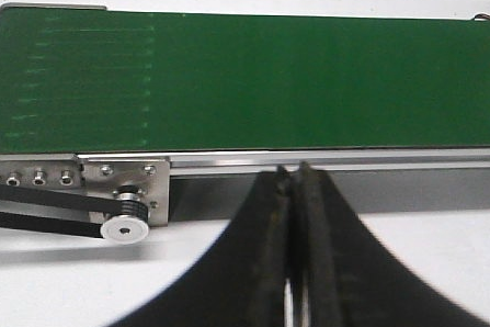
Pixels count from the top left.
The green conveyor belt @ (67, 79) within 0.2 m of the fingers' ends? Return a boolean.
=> false
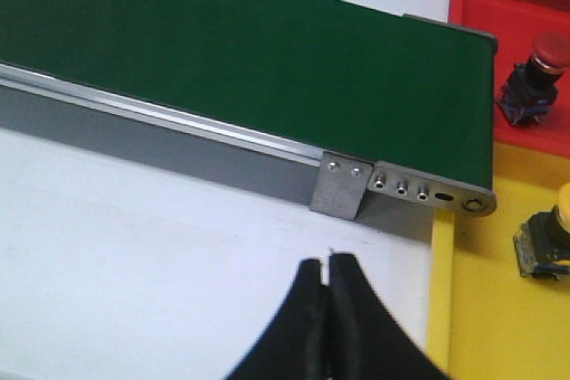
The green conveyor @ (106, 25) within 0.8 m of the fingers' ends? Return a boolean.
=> true
